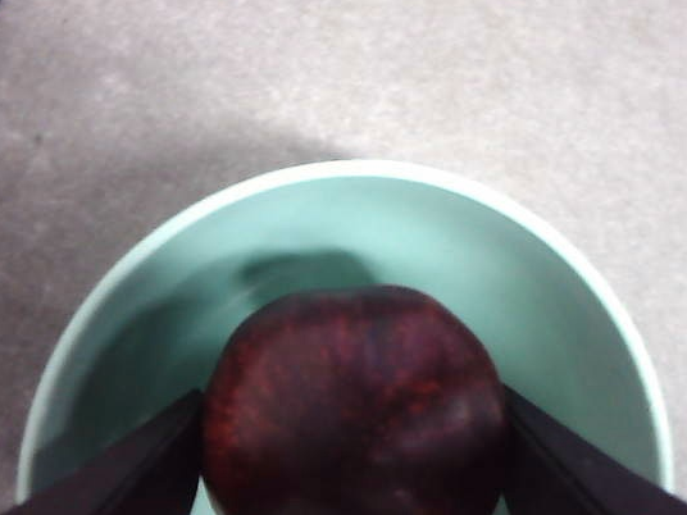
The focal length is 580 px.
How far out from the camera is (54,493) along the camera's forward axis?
0.082 metres

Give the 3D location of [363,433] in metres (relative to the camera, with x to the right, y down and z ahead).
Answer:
(0.003, 0.029, 0.094)

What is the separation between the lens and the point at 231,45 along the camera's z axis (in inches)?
6.81

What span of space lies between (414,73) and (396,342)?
0.344 feet

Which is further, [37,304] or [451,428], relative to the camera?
[37,304]

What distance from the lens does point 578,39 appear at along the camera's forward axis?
183 mm

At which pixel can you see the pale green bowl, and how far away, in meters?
[442, 245], 0.140 meters

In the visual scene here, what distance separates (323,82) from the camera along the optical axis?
174 millimetres

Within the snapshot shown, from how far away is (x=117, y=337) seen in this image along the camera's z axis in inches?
4.78

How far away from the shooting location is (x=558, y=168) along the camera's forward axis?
0.178 meters

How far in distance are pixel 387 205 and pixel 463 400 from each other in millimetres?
48

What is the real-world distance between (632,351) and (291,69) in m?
0.119

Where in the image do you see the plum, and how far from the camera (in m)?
(353,424), 0.095 m

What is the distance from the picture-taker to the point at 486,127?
177 mm

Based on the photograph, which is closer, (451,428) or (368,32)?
(451,428)

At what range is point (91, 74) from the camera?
16.8cm

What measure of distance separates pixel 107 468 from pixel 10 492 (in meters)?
0.089

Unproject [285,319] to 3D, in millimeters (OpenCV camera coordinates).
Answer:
(-11, 11, 106)

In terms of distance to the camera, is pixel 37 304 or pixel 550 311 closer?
pixel 550 311
